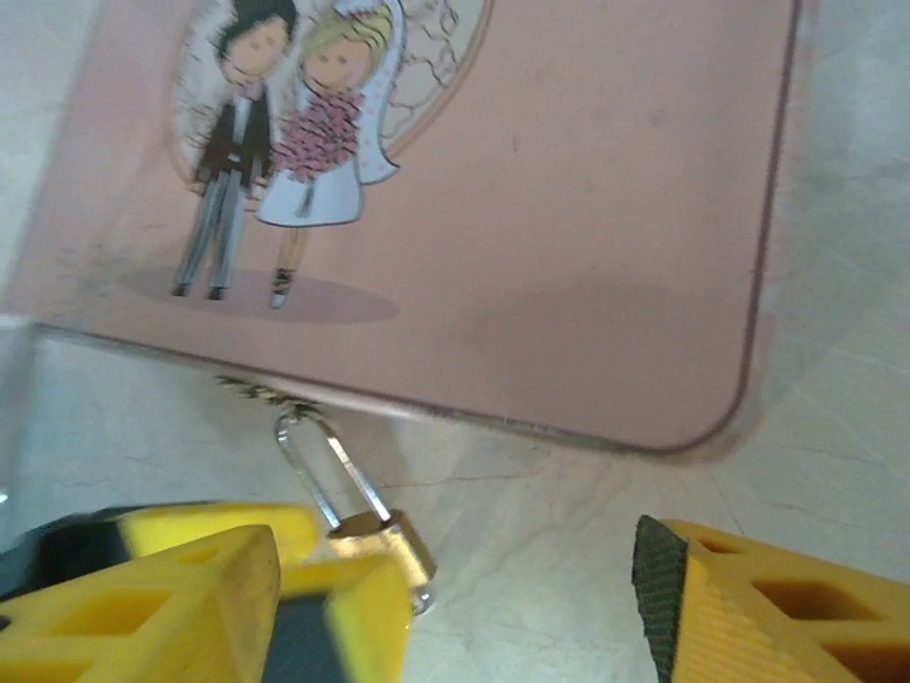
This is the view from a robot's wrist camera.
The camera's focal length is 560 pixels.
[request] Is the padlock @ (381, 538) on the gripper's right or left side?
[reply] left
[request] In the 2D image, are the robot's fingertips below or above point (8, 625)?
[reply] above
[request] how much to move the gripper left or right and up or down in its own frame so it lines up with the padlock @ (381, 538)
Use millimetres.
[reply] left 24, then down 69
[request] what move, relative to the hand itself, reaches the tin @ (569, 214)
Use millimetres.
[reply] right 23, then up 46, then forward 45
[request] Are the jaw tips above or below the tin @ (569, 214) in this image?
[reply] below
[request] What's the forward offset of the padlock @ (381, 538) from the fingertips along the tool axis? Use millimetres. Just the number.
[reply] 71
